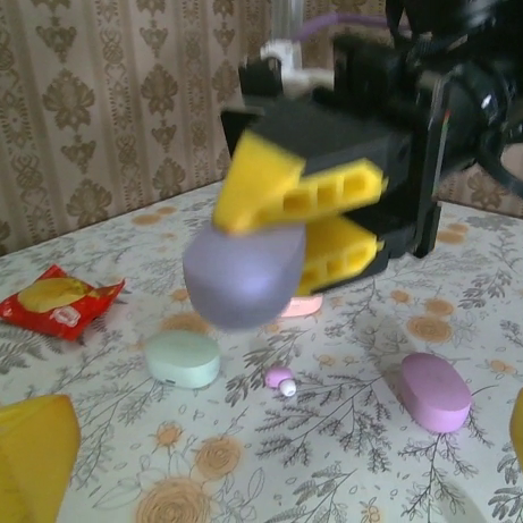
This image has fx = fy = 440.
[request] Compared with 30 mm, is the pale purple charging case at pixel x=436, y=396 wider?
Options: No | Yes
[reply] Yes
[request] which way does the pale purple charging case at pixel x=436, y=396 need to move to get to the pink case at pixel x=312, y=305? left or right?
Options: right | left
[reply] left
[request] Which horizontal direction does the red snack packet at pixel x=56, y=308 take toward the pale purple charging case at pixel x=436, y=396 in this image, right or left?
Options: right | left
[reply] right
